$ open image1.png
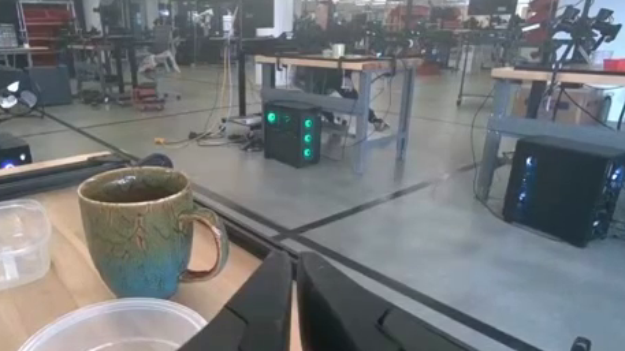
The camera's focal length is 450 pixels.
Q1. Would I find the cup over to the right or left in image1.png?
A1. left

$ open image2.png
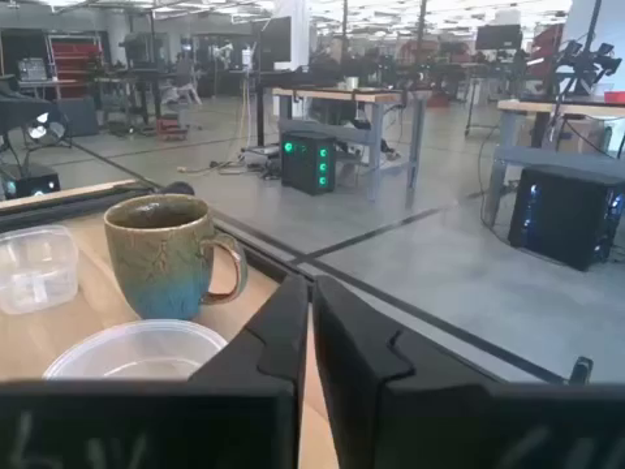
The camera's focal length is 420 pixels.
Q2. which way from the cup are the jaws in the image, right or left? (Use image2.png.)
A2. right

